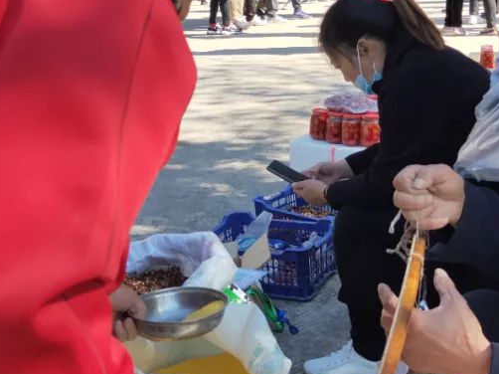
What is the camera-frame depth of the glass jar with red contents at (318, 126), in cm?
461.3
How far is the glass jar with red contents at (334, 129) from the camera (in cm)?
453.5
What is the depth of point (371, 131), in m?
4.402
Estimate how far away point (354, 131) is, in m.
4.445
